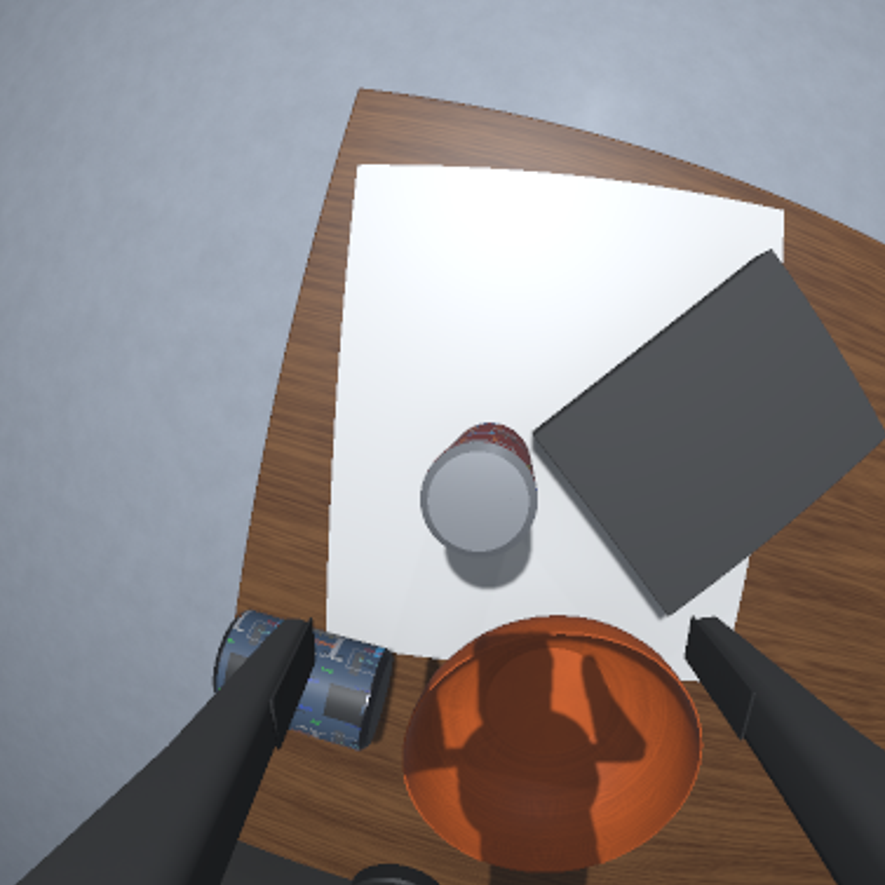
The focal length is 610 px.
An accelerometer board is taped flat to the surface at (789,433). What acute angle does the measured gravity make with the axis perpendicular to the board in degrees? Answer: 0
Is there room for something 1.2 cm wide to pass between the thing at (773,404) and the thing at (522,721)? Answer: Yep.
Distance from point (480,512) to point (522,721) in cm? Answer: 22.7
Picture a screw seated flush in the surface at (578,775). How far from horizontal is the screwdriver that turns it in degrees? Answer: 49
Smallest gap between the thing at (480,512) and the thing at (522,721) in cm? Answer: 6.0
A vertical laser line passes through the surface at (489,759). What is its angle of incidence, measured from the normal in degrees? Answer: 39
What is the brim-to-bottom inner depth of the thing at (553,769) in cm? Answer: 8.2
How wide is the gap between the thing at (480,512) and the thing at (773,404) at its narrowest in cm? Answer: 0.7
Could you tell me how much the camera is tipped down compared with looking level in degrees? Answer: 81
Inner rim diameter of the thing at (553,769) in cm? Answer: 18.3
